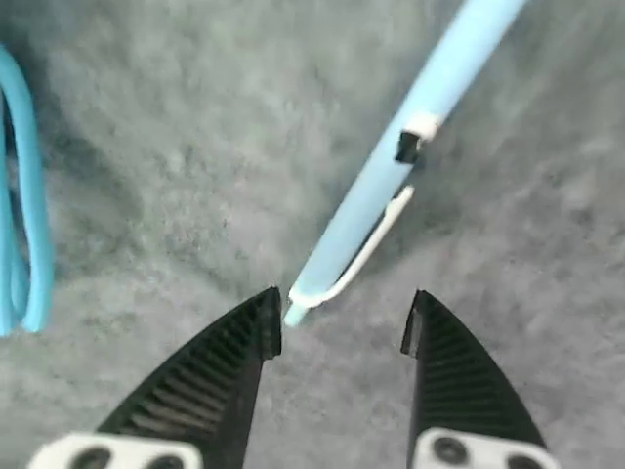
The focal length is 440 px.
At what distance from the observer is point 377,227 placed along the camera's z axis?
129 millimetres

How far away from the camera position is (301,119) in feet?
0.385

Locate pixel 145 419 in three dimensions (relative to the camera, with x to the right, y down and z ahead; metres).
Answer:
(-0.032, 0.033, 0.080)

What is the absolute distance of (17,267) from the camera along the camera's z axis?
0.136 metres

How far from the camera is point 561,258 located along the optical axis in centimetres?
13.2

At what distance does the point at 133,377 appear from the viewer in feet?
0.544

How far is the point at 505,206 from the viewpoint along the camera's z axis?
0.410 ft

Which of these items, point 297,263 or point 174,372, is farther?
point 297,263

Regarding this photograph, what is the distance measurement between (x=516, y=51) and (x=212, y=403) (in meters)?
0.105

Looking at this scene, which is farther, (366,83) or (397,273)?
(397,273)

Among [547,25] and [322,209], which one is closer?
[547,25]

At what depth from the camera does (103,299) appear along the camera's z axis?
0.149m

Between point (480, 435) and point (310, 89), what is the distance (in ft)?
0.285

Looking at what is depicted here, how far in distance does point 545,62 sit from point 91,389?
0.186 m

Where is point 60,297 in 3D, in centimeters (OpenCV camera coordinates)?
(-8.8, 2.1, 14.9)

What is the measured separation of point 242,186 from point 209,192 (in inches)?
0.40

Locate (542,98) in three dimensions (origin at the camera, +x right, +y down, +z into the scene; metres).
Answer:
(0.055, -0.034, 0.111)

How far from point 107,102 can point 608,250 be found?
0.147 metres

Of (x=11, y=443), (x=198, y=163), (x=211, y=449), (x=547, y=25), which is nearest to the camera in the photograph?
(x=211, y=449)

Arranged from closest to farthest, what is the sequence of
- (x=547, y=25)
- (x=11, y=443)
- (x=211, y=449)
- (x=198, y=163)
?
(x=211, y=449), (x=547, y=25), (x=198, y=163), (x=11, y=443)

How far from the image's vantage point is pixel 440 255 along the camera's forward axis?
5.25 inches

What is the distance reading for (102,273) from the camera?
144 millimetres

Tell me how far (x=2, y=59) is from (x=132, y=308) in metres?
0.082
